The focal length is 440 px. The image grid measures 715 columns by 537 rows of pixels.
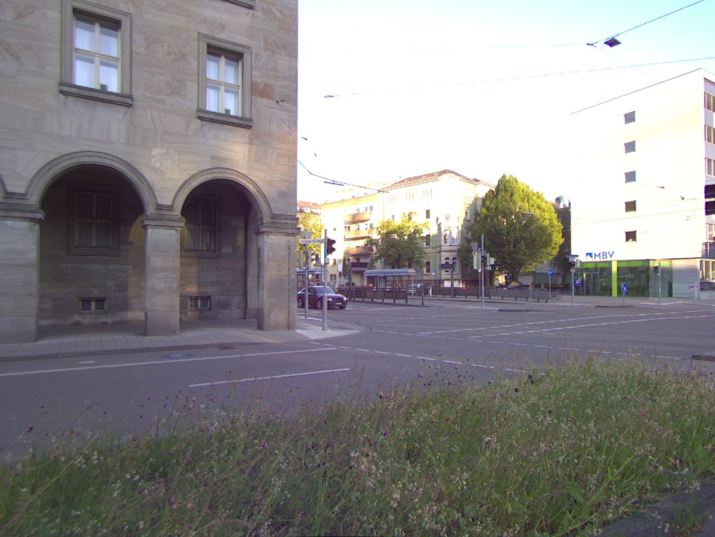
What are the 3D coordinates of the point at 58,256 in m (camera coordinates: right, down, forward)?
(-10.05, -0.40, 14.38)

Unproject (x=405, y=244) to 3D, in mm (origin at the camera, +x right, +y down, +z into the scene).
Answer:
(6855, -3285, 63013)

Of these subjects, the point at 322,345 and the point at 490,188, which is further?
the point at 490,188

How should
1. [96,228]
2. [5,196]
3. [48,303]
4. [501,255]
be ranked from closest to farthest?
1. [5,196]
2. [48,303]
3. [96,228]
4. [501,255]

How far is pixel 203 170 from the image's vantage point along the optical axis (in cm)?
1363

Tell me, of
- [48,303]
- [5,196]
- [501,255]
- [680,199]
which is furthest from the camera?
[501,255]

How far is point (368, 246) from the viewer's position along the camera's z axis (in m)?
73.2

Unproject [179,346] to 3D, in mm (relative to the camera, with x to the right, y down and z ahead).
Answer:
(-4737, 1982, 11505)

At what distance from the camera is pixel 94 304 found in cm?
1510

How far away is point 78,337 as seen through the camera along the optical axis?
1163 centimetres

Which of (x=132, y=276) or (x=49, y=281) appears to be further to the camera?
(x=132, y=276)

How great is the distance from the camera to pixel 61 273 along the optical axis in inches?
567

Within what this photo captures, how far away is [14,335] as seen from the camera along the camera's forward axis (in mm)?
10975

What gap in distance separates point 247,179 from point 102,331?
6284 mm

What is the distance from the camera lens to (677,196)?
48069 mm

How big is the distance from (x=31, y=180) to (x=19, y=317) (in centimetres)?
345

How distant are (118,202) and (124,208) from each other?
0.27 m

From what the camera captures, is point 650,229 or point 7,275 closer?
point 7,275

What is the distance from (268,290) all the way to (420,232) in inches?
2118

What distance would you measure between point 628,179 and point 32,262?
190 feet

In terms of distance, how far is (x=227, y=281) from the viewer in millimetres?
17392

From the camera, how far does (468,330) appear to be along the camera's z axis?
15.0 meters

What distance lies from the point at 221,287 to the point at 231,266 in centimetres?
91
